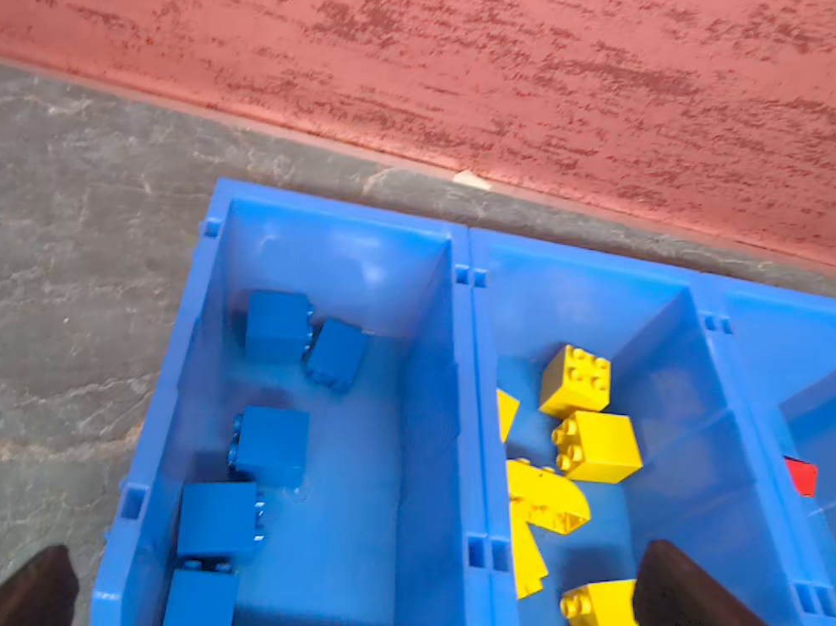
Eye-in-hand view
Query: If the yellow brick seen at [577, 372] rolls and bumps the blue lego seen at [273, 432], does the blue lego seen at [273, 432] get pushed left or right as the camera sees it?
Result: left
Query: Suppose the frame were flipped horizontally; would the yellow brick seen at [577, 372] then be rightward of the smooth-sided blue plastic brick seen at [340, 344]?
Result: no
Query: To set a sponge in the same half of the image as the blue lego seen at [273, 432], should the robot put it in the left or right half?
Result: left
